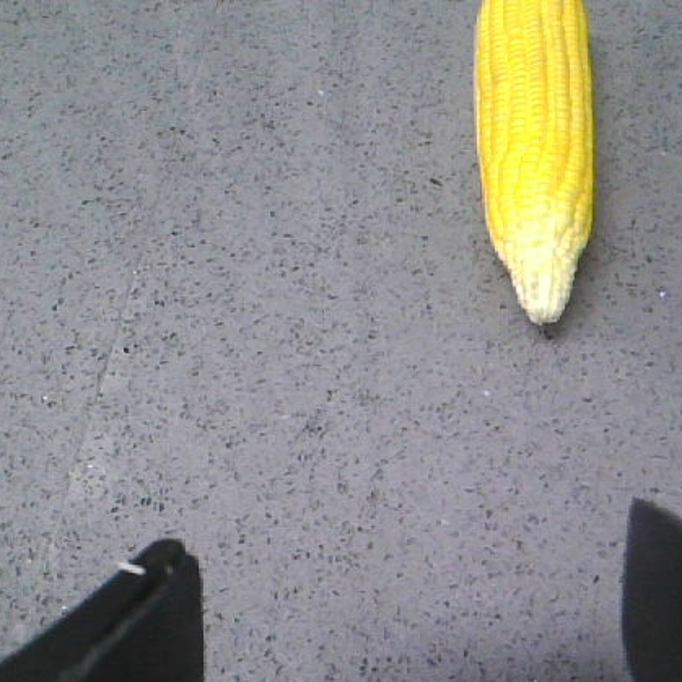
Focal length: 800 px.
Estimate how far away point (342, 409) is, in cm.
30.3
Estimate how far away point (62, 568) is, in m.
0.273
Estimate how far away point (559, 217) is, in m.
0.303
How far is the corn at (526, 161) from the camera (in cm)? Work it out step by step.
True span ≈ 4.6 cm
Endpoints: (479, 161), (594, 161)
Span in the image = 594 − 479 = 115 px
Distance from the camera = focal length × true span / span in the image = 800 × 4.6 / 115 = 32.0 cm
